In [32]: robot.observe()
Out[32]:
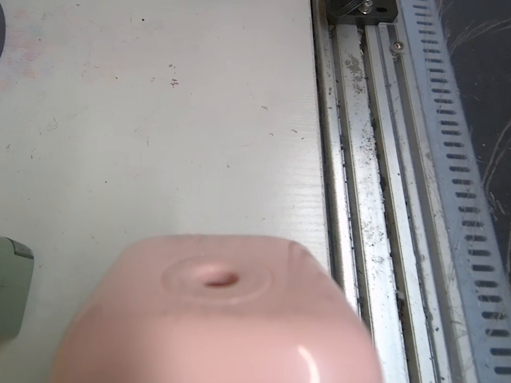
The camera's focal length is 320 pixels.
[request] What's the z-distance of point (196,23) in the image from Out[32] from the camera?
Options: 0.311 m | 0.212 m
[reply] 0.311 m
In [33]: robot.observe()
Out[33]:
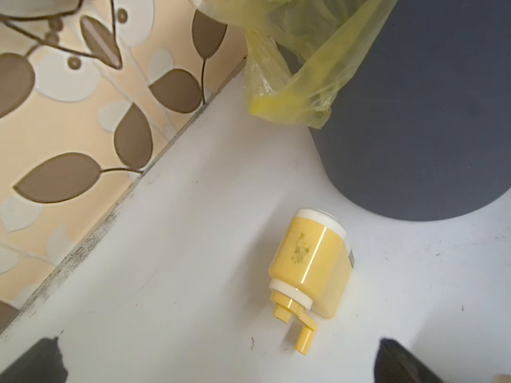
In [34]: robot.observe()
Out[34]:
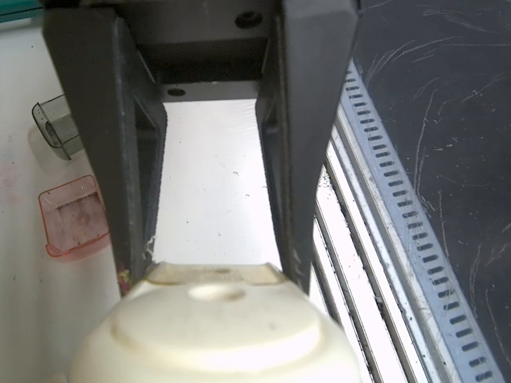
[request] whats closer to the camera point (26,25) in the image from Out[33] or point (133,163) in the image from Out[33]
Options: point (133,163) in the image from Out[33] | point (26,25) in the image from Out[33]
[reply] point (26,25) in the image from Out[33]
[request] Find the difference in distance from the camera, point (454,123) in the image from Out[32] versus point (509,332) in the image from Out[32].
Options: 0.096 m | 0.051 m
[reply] 0.051 m
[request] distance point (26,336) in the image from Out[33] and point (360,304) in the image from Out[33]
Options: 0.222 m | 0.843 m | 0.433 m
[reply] 0.433 m
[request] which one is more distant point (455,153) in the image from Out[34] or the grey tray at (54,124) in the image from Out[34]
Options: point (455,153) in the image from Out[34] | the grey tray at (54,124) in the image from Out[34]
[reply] point (455,153) in the image from Out[34]
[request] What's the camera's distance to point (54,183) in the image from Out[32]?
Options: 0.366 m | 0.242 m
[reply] 0.242 m
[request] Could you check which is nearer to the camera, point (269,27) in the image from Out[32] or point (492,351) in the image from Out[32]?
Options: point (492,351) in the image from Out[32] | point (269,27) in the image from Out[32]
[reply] point (492,351) in the image from Out[32]
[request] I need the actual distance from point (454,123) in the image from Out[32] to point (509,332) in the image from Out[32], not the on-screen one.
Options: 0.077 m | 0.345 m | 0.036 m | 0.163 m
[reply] 0.163 m
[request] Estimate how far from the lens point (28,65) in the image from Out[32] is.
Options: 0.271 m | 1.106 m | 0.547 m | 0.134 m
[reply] 0.271 m
